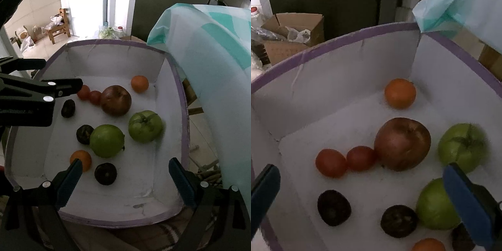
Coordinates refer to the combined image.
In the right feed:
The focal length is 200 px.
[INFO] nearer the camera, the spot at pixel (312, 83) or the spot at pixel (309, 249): spot at pixel (309, 249)
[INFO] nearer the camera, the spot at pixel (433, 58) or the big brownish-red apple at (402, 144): big brownish-red apple at (402, 144)
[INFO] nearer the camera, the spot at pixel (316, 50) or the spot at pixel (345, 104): spot at pixel (316, 50)
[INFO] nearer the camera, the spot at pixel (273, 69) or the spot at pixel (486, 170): spot at pixel (273, 69)
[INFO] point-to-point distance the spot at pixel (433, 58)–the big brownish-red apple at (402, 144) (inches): 5.2
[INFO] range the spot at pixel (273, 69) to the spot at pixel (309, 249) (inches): 7.3
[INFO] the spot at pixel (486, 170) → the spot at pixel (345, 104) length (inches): 9.2
